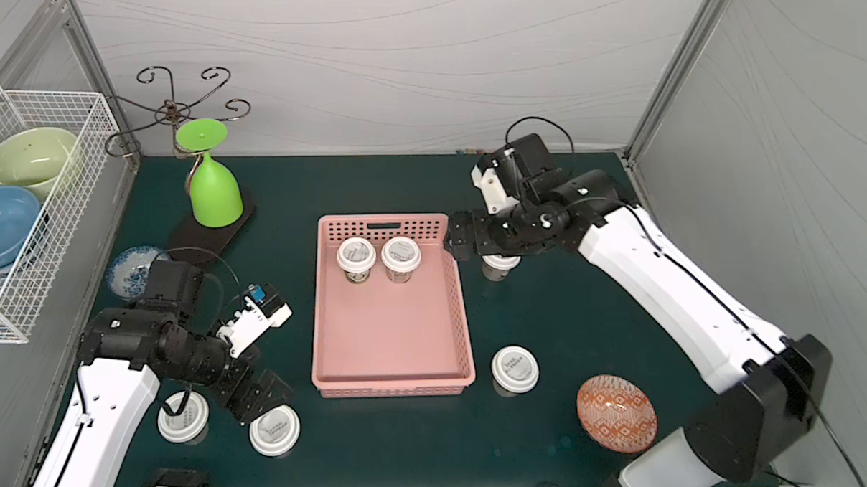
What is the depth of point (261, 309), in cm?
65.1
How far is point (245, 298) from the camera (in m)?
0.67
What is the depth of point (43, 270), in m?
0.64
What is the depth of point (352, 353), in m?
0.91
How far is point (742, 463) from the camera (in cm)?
45.1
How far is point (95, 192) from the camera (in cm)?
75.5
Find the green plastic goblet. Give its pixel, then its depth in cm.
(215, 197), 85.4 cm
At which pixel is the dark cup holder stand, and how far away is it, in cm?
(171, 112), 85.1 cm
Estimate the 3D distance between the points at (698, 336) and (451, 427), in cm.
48.5
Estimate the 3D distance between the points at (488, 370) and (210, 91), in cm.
65.1
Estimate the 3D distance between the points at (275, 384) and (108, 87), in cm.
78.1
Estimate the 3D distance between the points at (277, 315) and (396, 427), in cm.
32.0
